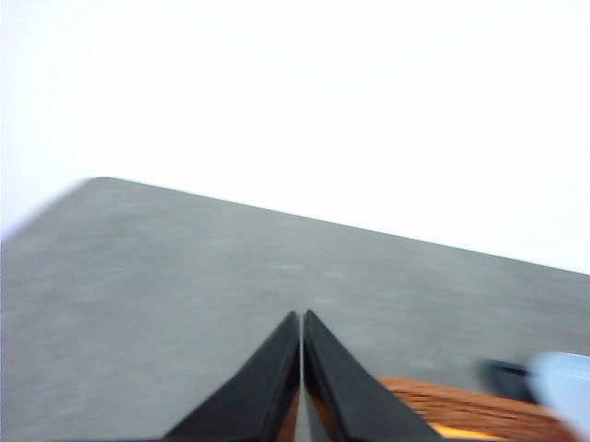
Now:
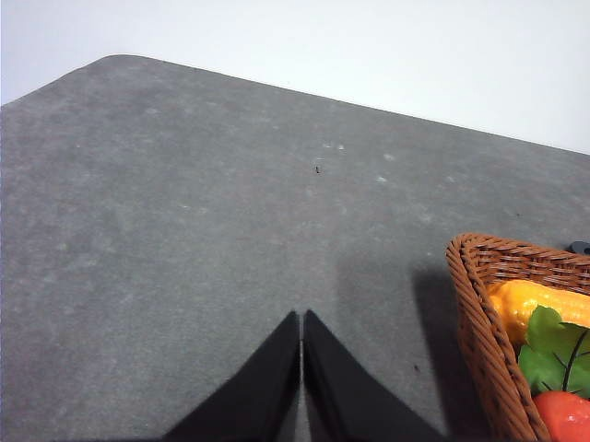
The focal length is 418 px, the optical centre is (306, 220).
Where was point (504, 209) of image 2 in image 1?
[425, 325]
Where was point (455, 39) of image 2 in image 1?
[386, 165]
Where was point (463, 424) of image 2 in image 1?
out of view
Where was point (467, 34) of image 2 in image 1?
[396, 162]
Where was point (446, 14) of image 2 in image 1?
[377, 147]
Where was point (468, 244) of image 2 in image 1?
hidden
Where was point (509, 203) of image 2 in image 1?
[430, 317]
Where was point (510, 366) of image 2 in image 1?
out of view
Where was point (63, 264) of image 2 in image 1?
[31, 418]
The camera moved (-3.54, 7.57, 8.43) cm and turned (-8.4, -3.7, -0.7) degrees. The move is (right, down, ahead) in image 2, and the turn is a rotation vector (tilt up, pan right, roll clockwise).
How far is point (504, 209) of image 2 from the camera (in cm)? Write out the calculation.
Same point in image 1: (425, 325)
Lens distortion: small
Corrected for the turn = (425, 325) rotated by (8.4, 3.7, 0.7) degrees = (450, 265)
Shift in y = 265 - 209 = 56 px
Pixels from centre = 265 - 220 = 45 px
Depth = (focal length * move down - pixels from centre * move ahead) / shift = (418 * 7.57 - 45 * 8.43) / 56 = (3164.26 - 379.35) / 56 = 2784.91 / 56 = 49.7 cm
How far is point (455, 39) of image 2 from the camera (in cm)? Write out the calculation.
Same point in image 1: (386, 165)
Lens distortion: small
Corrected for the turn = (386, 165) rotated by (8.4, 3.7, 0.7) degrees = (418, 101)
Shift in y = 101 - 39 = 62 px
Pixels from centre = 101 - 220 = -119 px
Depth = (focal length * move down - pixels from centre * move ahead) / shift = (418 * 7.57 - (-119) * 8.43) / 62 = (3164.26 - (-1003.17)) / 62 = 4167.43 / 62 = 67.2 cm
